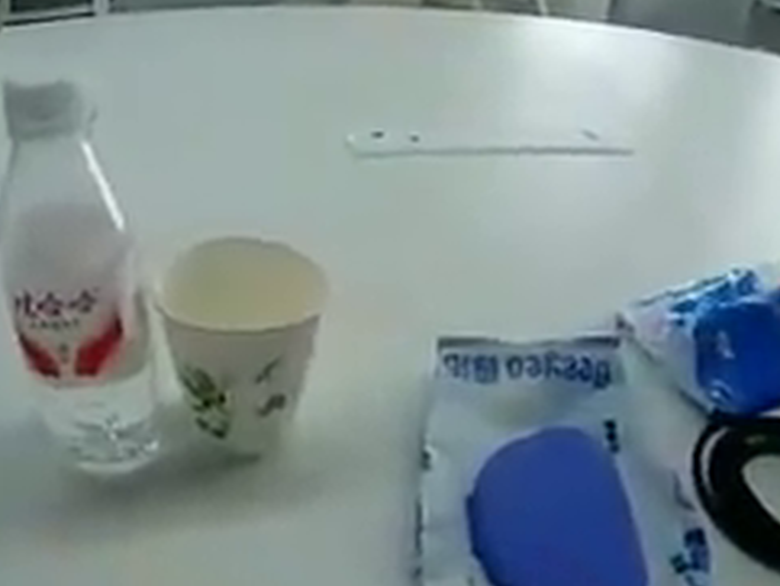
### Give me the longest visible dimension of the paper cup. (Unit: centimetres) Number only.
8.9

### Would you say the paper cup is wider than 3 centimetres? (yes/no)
Yes

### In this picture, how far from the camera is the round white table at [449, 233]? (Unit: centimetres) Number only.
48.4

